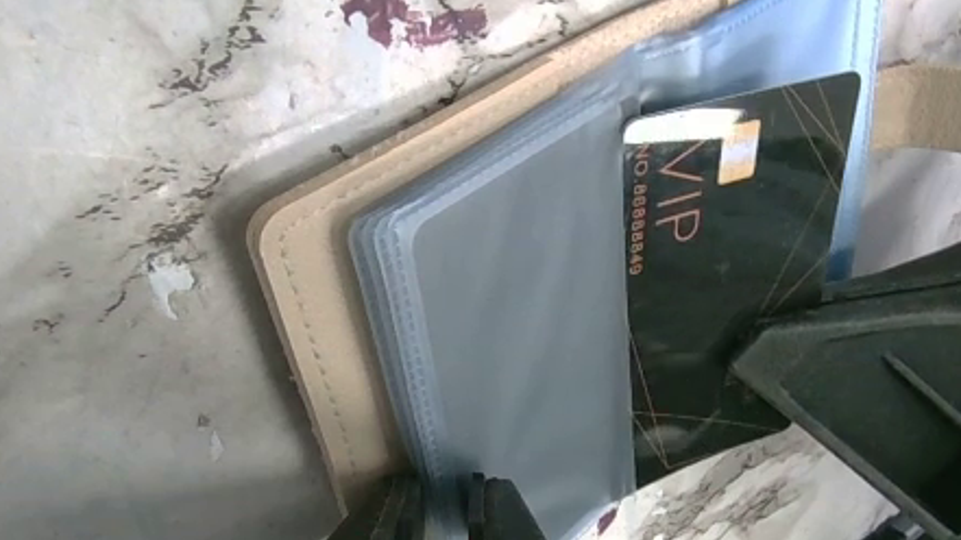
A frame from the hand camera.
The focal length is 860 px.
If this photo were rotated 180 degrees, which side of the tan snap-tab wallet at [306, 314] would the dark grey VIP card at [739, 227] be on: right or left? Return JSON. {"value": "left"}
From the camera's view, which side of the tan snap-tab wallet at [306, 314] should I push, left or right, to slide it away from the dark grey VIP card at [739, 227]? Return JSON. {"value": "right"}
